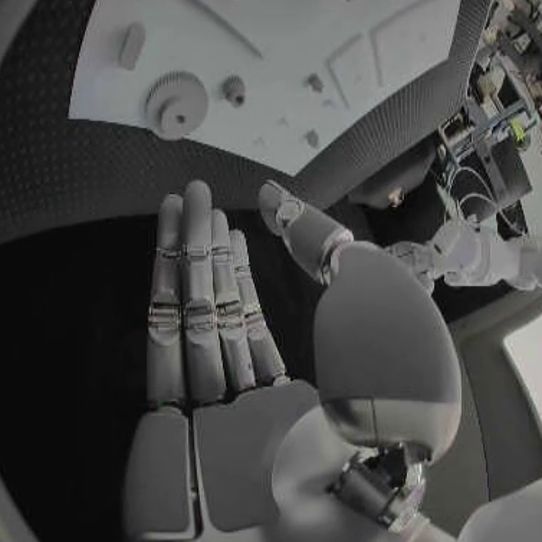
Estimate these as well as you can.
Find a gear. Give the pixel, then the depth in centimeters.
column 173, row 107, 14 cm
